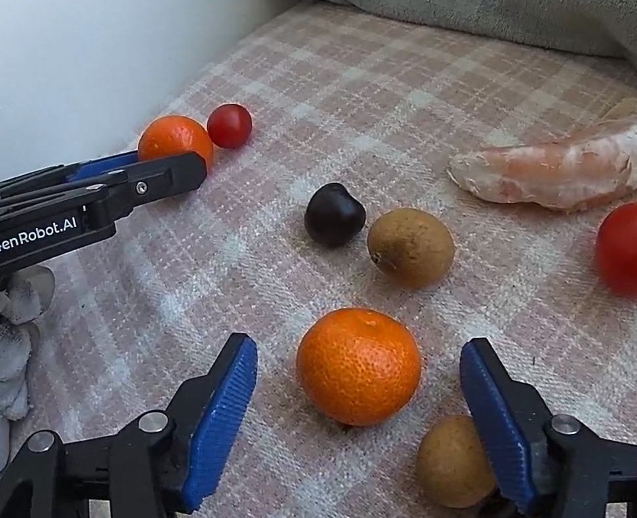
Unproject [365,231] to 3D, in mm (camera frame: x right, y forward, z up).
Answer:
(19, 162, 11)

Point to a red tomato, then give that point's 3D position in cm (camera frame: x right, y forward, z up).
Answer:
(636,246), at (10.0, 9.9, 0.3)

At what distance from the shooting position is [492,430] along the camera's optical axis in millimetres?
82

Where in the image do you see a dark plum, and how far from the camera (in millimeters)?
(334, 213), 153 millimeters

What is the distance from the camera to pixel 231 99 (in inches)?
9.56

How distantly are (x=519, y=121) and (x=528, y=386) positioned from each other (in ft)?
0.433

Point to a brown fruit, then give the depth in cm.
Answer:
[410, 246], 12.8 cm

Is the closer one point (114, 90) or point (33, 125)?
point (33, 125)

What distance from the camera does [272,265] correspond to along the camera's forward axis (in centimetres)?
16.6

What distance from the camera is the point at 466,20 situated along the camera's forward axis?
7.90 inches

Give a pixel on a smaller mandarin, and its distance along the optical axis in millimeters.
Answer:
[359, 375], 106 millimeters

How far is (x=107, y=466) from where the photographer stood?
6.7cm

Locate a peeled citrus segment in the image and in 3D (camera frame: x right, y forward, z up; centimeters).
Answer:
(569, 167), at (9.0, 12.3, 3.2)

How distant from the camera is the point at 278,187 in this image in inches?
7.37

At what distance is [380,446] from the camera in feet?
0.390

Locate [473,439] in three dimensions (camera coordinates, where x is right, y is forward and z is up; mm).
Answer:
(40, 95, -49)

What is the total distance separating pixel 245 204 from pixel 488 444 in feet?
0.479

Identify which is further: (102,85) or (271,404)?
(102,85)

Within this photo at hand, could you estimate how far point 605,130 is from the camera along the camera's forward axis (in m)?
0.121

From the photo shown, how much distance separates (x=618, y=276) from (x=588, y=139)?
2.11 inches

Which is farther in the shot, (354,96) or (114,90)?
(114,90)

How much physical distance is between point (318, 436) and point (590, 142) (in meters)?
0.143
